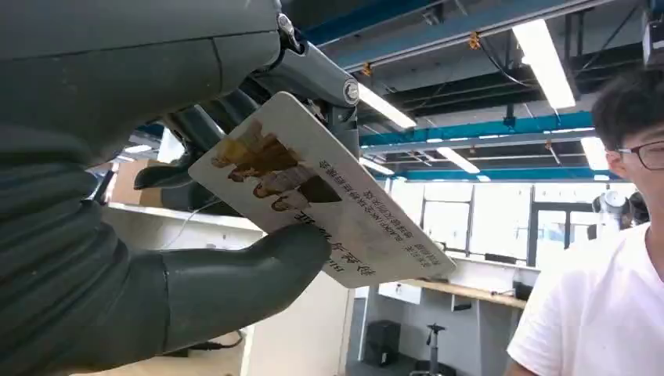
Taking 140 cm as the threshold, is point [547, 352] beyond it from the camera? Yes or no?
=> No
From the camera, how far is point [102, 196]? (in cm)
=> 104 cm, roughly.
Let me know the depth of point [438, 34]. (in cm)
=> About 214 cm from the camera.
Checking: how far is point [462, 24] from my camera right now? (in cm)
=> Maybe 205 cm.
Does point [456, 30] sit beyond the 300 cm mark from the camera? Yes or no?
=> No
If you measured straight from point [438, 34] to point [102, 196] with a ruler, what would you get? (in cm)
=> Roughly 203 cm in a straight line.
